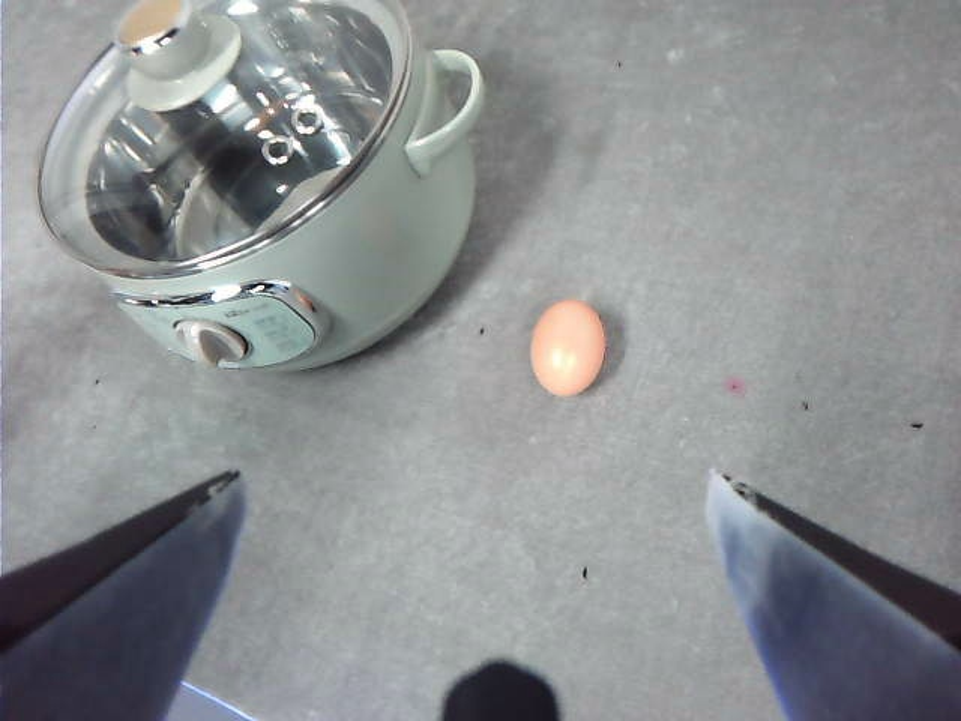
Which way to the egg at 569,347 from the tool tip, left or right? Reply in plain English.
In the photo, the egg at 569,347 is found to the right of the gripper.
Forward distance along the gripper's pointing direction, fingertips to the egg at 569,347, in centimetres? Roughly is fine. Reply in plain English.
Measured along the approach axis, the fingertips are short of the egg at 569,347 by 24 centimetres.
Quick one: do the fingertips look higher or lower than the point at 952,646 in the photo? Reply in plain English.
The fingertips are higher in the photo.
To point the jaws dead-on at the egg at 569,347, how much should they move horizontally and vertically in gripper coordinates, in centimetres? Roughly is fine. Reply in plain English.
The alignment correction needed for the egg at 569,347 in the gripper frame is 4 centimetres right and 6 centimetres down.
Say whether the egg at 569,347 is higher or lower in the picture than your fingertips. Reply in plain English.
The egg at 569,347 is higher in the picture.
